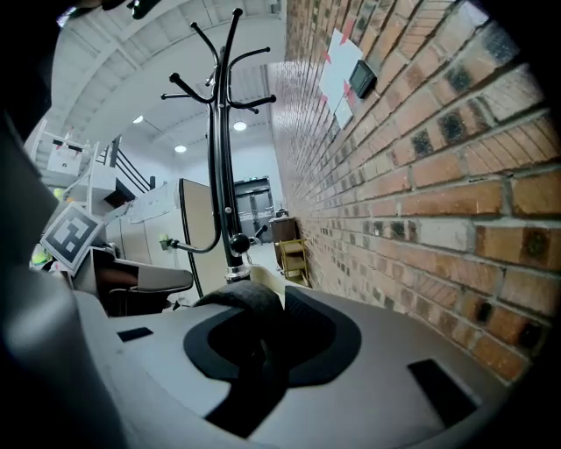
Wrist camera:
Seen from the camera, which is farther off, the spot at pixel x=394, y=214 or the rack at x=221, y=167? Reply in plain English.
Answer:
The more distant is the spot at pixel x=394, y=214.
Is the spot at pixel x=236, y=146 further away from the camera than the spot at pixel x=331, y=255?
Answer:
yes
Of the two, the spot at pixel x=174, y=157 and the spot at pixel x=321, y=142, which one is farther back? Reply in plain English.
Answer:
Looks like the spot at pixel x=174, y=157.
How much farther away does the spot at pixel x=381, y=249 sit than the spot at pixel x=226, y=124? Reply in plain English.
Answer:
About 10.5cm.
